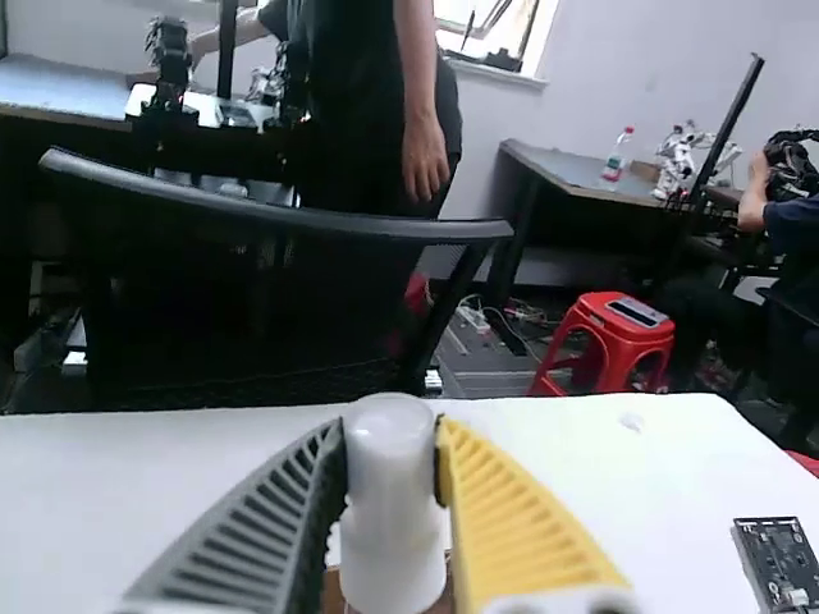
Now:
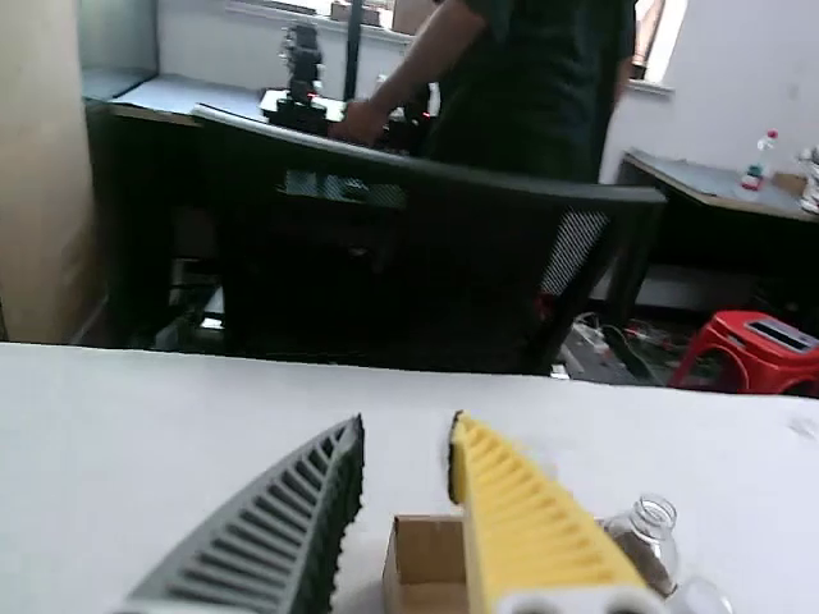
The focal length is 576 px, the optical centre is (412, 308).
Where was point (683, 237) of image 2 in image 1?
[555, 221]
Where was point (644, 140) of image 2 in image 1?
[519, 129]
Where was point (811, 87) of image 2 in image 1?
[665, 81]
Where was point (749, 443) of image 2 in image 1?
[584, 448]
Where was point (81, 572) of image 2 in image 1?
out of view
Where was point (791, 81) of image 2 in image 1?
[647, 75]
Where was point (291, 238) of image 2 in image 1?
[167, 274]
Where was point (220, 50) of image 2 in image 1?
[80, 29]
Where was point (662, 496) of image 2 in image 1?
hidden
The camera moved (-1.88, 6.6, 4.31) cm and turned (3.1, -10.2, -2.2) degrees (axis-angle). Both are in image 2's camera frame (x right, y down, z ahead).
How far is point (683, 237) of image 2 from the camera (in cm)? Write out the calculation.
In image 1: (555, 221)
Lens distortion: small
Corrected for the turn = (555, 221) rotated by (-3.1, 10.2, 2.2) degrees = (672, 256)
Disparity in y = 256 - 237 = 19 px
Pixels from centre = 256 - 308 = -52 px
Depth = (focal length * move down - pixels from centre * move ahead) / disparity = (576 * 6.6 - (-52) * 4.31) / 19 = (3801.6 - (-224.12)) / 19 = 4025.72 / 19 = 211.9 cm
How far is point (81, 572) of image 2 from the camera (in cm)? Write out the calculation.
In image 1: out of view, so can't triangulate
Depth by eye ≈ 31.9 cm
